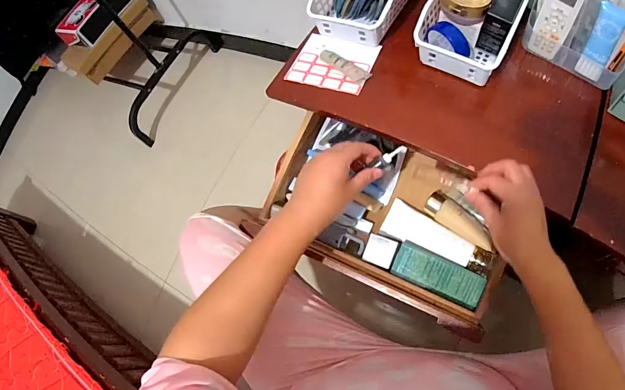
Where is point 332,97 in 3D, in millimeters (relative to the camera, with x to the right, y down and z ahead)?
(27, -141, 531)

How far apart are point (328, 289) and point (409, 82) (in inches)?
23.86

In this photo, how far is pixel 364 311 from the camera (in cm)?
88.6

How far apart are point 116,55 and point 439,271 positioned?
1325 millimetres

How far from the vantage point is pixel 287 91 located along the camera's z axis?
55.4cm

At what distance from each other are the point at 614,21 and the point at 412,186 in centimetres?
41.9

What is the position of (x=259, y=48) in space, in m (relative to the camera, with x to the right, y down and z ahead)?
(-0.175, -0.464, 1.111)

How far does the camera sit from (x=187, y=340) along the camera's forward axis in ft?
1.17

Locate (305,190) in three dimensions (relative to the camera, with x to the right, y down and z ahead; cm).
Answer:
(-0.8, -0.5, 42.3)

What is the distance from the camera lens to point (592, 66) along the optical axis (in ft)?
1.42

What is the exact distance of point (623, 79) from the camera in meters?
0.42

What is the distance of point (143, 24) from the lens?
47.20 inches

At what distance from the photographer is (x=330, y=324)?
51.0 centimetres

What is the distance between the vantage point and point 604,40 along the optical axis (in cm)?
39.2

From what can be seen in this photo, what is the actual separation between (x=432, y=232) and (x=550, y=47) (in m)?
0.35

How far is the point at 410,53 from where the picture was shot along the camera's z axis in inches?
20.89
